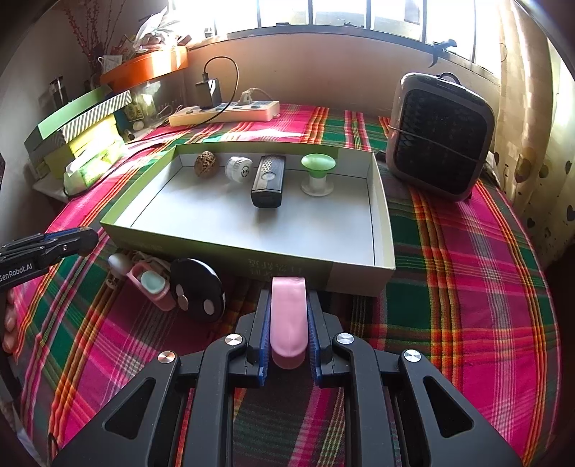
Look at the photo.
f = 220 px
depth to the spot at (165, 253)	6.0in
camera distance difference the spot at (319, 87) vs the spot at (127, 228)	12.3in
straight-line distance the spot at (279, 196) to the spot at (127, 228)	5.1in
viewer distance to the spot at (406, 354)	2.4in
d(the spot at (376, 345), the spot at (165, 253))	6.3in
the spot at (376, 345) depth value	4.6in
